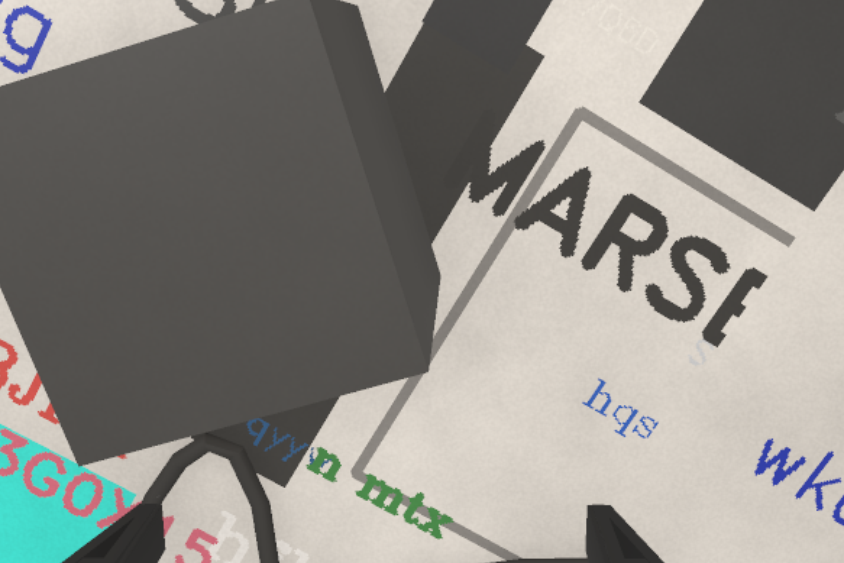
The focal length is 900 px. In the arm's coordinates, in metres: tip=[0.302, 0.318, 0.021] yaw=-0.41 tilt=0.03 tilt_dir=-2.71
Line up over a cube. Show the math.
Cube: at (201, 225)
Going straight down, the gripper lands at: (410, 345)
Gap right in the image ≈ -0.026 m
Gap up in the image ≈ 0.038 m
Image right, in the arm's axes = (cos(yaw), sin(yaw)) = (cos(-0.41), sin(-0.41)) = (0.917, -0.399)
Image up, in the arm's axes = (-sin(yaw), cos(yaw)) = (0.399, 0.917)
Move = gap right · image right + gap up · image up = -0.026 · (0.917, -0.399) + 0.038 · (0.399, 0.917) = (-0.009, 0.045) m
New position = tip + move = (0.302, 0.318) + (-0.009, 0.045) = (0.293, 0.363) m
Length of the move = √((-0.009)² + 0.045²) = 0.046 m
Lined up before the move (within 0.02 m)? 0.046 ≥ 0.02, so no
